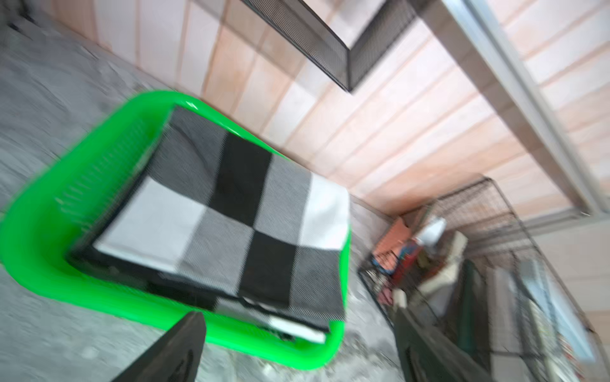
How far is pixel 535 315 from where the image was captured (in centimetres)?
39.1

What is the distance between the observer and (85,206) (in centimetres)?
23.3

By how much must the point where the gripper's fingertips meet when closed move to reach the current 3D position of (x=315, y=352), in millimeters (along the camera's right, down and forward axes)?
(19, 138, 177)

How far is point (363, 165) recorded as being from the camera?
53.0cm

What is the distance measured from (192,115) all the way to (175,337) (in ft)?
1.003

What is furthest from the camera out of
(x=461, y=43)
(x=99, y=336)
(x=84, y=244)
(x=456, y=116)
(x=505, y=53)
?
(x=456, y=116)

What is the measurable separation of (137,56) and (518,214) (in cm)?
96.9

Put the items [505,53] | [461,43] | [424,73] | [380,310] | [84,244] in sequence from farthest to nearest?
[380,310] → [424,73] → [461,43] → [505,53] → [84,244]

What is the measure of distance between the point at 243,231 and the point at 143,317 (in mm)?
143

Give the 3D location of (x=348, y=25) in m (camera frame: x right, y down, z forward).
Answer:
(0.073, -0.237, 0.320)

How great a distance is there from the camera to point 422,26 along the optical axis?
312 mm

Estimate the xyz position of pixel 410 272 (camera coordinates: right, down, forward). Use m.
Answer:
(0.264, 0.176, 0.511)

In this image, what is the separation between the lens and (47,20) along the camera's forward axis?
354mm

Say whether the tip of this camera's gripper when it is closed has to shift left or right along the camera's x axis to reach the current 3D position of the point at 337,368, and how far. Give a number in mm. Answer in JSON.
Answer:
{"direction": "right", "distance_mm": 65}

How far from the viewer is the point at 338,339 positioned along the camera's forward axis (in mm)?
295

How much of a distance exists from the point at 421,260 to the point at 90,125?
69.7 centimetres

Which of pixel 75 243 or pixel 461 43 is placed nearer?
pixel 75 243

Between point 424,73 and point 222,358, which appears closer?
point 222,358

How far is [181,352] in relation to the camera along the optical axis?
75 millimetres

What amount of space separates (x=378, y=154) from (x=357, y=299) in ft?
0.998

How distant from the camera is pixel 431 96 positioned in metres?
0.385

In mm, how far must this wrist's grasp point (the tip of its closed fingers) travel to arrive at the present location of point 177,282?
208

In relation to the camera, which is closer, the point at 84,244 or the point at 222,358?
the point at 84,244

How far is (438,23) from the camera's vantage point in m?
0.307

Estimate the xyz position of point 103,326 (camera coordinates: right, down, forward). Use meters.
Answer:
(-0.226, 0.141, 0.244)

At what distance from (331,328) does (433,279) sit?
294 millimetres

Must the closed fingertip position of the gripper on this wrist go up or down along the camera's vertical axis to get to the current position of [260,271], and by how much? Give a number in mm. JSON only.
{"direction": "down", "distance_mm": 48}
